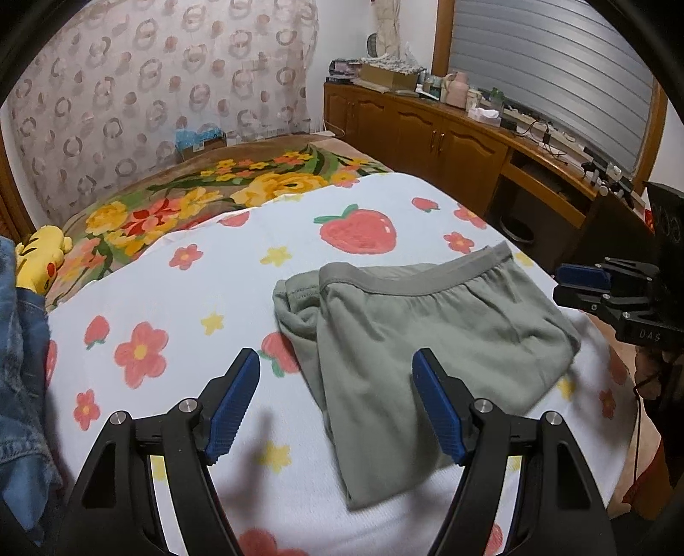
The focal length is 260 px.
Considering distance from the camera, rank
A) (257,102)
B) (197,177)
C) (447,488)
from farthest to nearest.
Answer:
1. (257,102)
2. (197,177)
3. (447,488)

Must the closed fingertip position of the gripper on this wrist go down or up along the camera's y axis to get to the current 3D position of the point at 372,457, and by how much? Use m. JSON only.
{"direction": "down", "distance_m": 0.042}

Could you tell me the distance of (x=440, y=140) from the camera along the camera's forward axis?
3.719ft

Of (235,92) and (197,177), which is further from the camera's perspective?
(235,92)

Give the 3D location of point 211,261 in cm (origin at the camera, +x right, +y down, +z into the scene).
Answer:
(-11.1, -2.4, 21.8)

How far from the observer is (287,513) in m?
0.102

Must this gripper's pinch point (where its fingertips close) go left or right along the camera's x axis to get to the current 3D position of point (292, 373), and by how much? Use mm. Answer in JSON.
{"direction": "left", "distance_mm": 27}

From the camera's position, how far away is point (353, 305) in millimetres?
142

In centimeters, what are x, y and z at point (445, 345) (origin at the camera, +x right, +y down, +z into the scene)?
(6.5, 3.4, 14.4)

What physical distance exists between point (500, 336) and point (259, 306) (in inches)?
6.74

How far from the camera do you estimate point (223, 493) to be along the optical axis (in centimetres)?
10.5

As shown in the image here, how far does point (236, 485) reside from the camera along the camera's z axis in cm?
10.9

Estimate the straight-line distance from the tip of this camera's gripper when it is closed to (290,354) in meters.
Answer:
0.047

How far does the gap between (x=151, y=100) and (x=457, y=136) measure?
180.1 cm

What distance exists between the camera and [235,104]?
4.548ft

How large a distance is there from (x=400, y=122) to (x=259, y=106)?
975mm

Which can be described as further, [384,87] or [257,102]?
[257,102]

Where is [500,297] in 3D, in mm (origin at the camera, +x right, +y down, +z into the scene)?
(122, 6, 168)

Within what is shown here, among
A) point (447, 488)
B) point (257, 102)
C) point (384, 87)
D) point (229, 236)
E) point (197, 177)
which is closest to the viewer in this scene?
point (447, 488)

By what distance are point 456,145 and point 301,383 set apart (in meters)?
1.342

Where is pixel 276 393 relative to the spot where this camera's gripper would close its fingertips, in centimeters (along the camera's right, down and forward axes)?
(-3.5, 2.9, 1.8)

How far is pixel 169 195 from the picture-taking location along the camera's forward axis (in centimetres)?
80.9

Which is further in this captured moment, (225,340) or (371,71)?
(371,71)

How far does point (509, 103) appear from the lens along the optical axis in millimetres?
1000

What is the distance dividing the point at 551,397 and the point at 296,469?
0.193 meters

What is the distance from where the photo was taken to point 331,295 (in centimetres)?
14.3

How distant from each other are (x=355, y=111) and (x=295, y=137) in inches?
26.40
